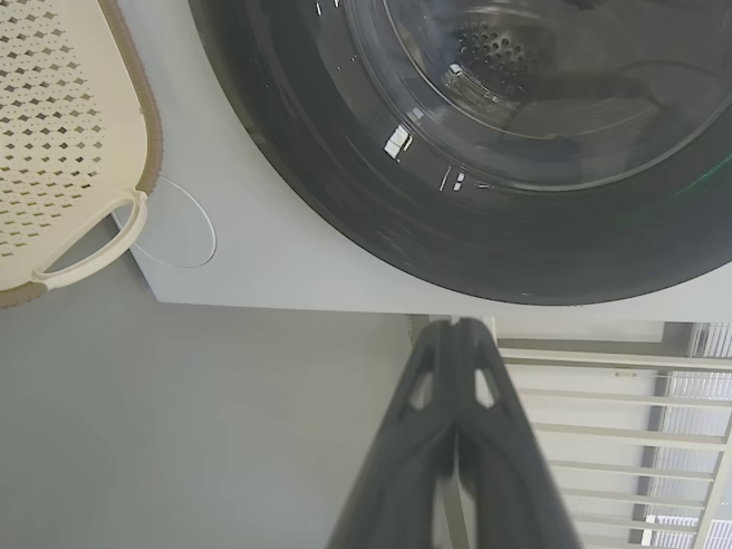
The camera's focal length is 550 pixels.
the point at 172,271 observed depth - 58.1 centimeters
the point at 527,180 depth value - 40.4 centimeters
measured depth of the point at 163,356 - 66.2 centimeters
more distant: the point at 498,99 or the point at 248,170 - The point at 248,170
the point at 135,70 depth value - 43.2 centimeters
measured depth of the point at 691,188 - 34.7 centimeters
